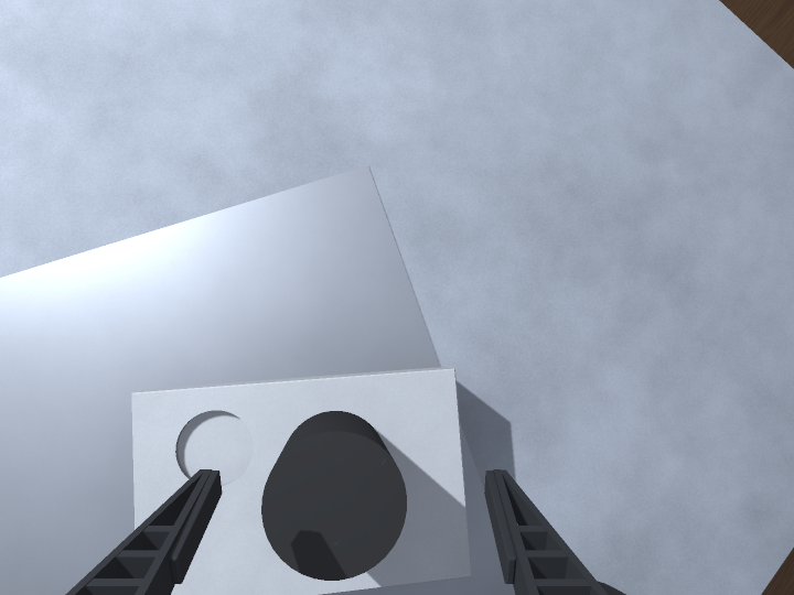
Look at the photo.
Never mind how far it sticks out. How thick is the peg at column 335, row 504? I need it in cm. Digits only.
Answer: 4
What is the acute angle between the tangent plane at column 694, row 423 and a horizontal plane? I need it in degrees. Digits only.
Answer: 0
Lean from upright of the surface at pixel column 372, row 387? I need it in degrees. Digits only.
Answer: 90
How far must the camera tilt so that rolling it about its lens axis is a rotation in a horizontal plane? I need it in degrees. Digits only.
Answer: 9
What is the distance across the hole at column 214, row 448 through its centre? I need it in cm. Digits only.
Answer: 3
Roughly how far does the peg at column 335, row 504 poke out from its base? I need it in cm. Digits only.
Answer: 6
